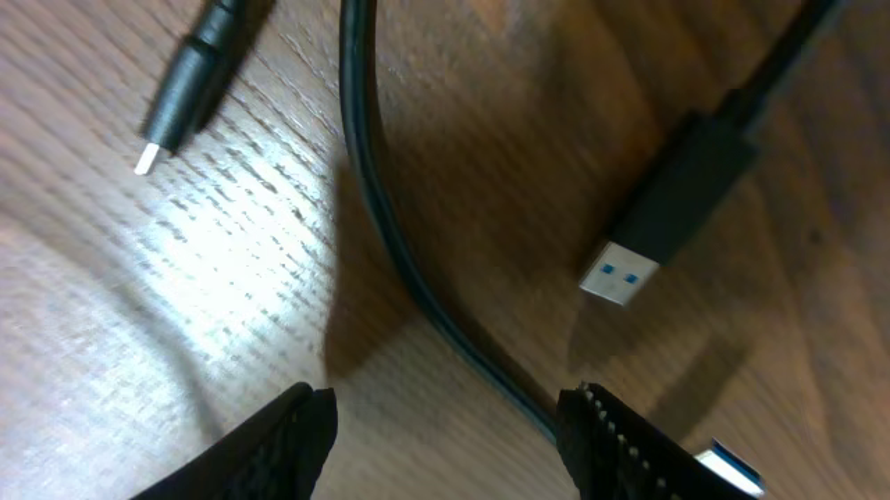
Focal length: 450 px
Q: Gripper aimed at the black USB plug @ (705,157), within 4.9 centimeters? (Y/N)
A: N.
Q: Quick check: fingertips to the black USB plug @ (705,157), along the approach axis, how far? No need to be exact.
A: 1 centimeter.
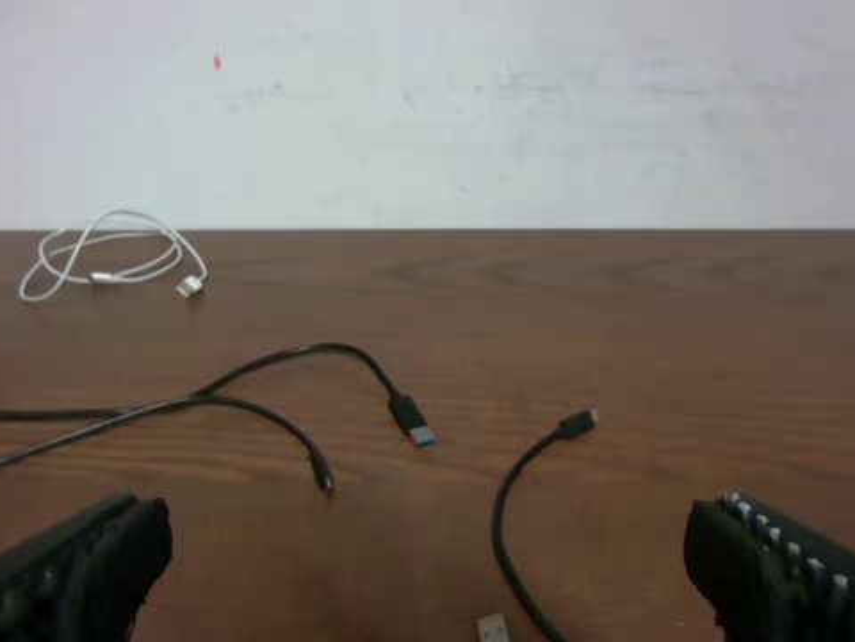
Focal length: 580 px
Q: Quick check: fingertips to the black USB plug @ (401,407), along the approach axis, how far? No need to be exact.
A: 23 centimeters.
